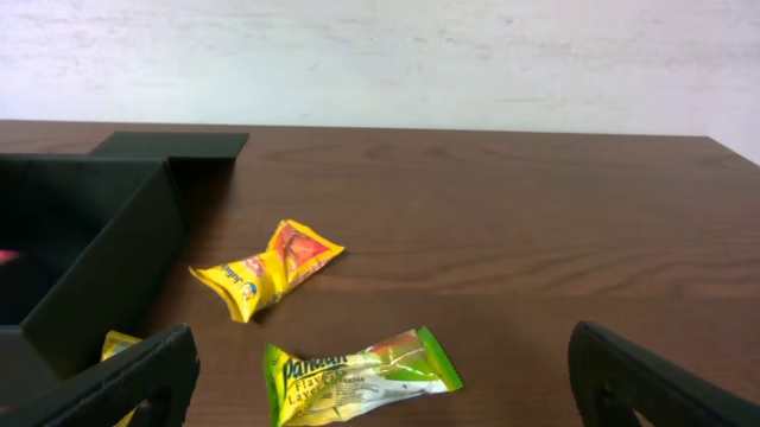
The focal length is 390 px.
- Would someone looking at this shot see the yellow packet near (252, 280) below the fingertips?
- No.
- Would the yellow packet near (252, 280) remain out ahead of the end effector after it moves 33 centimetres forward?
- no
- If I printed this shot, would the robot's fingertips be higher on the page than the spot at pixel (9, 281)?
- No.
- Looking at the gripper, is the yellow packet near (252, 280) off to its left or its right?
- Pretty sure it's left.
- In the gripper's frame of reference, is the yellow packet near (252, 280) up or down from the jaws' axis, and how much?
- It's 9.6 centimetres down in the gripper's frame.
